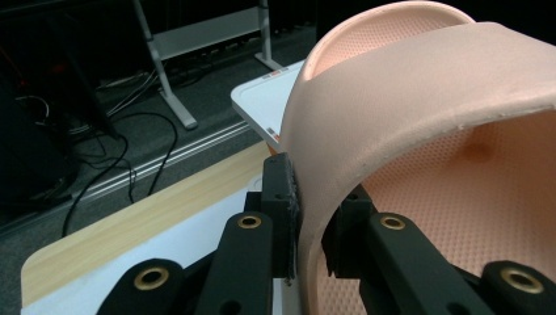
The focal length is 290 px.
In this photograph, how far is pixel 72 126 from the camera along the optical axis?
5.270 feet

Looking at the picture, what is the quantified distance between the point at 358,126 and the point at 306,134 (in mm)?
22

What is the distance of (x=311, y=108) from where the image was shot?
98mm

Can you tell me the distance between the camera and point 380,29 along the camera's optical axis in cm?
15.3

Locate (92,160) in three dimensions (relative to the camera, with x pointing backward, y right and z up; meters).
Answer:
(-1.446, -0.949, -0.015)

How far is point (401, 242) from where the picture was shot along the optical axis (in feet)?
0.209

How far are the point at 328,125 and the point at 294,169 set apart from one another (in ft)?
0.065

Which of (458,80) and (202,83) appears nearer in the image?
(458,80)

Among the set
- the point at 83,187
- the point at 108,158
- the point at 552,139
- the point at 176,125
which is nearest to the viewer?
the point at 552,139

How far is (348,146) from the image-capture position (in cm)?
7.5

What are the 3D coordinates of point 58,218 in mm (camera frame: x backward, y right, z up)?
(-1217, -947, -262)

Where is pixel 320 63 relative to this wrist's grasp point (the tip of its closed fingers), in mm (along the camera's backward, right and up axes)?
(-26, 11, 54)

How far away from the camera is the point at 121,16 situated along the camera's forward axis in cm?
179.6

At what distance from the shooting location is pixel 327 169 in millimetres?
78

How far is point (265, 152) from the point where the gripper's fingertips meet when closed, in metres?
0.410

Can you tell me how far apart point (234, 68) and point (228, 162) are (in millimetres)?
1676

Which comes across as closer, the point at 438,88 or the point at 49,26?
the point at 438,88

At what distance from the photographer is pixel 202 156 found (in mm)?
1437

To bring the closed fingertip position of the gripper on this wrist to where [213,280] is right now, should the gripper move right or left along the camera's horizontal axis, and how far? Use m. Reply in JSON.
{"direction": "left", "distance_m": 0.022}

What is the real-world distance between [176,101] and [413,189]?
1742mm

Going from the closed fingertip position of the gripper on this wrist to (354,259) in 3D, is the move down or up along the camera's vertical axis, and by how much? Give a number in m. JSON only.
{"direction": "down", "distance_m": 0.021}

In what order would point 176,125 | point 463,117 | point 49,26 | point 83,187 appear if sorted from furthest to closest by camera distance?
point 176,125
point 83,187
point 49,26
point 463,117

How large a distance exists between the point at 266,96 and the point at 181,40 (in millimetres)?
1569

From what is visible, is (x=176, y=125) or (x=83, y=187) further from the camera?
(x=176, y=125)

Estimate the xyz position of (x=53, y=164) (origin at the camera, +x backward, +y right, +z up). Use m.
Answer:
(-1.244, -0.992, -0.031)

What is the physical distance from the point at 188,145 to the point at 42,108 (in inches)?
26.88

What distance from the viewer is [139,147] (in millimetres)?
1505
